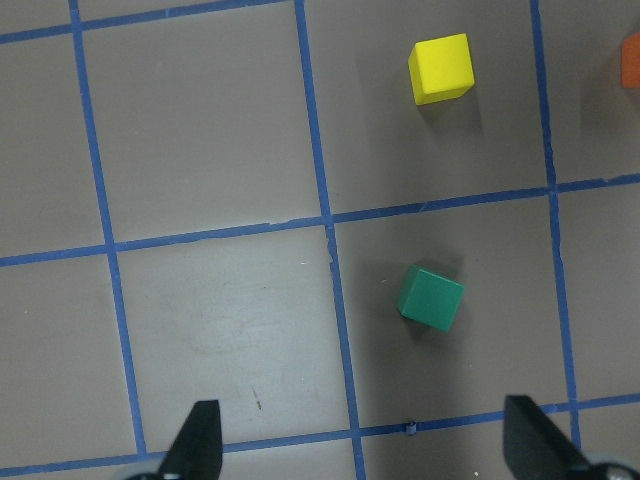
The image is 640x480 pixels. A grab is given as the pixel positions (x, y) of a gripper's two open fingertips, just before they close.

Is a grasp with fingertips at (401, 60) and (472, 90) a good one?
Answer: Yes

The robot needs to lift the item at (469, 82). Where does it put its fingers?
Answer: [[432, 37], [440, 111]]

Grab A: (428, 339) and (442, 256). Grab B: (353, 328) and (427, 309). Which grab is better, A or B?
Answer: A

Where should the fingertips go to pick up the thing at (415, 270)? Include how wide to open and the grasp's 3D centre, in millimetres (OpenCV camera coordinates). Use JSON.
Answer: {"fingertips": [[389, 305], [462, 282]], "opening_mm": 79, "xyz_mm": [107, 54, 480]}

